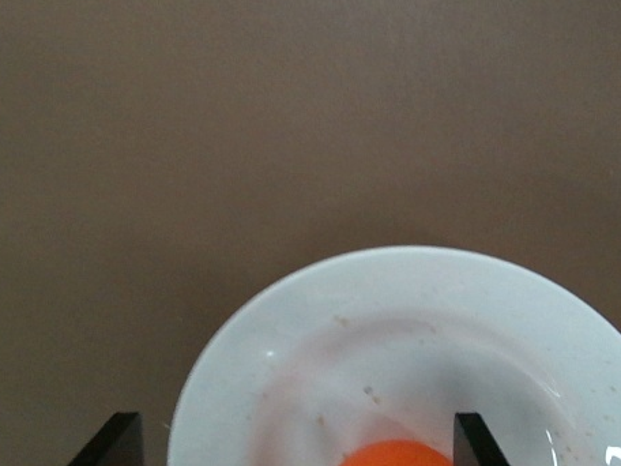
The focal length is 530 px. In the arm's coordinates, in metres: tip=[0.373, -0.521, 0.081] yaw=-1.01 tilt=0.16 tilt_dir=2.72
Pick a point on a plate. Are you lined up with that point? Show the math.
Plate: at (365, 348)
Spot straight below the gripper: (331, 333)
Gap right in the picture ≈ 0.014 m
Gap up in the picture ≈ -0.009 m
Picture right, in the arm's axes = (cos(yaw), sin(yaw)) = (cos(-1.01), sin(-1.01)) = (0.532, -0.847)
Picture up, in the arm's axes = (-sin(yaw), cos(yaw)) = (0.847, 0.532)
Move = gap right × picture right + gap up × picture up = 0.014 × (0.532, -0.847) + (-0.009) × (0.847, 0.532) = (0.000, -0.017) m
Target = tip + move = (0.373, -0.521) + (0.000, -0.017) = (0.373, -0.538) m
Length of the move = √(0.000² + (-0.017)²) = 0.017 m
Lined up (within 0.02 m)? 0.017 < 0.02, so yes
